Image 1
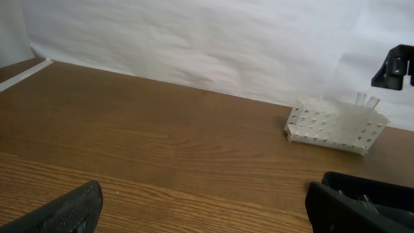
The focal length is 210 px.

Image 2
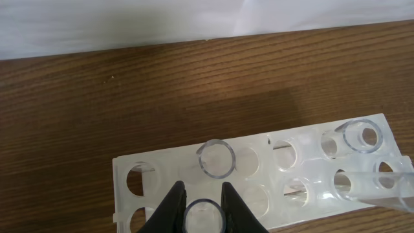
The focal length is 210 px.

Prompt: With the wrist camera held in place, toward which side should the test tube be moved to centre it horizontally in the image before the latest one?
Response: left

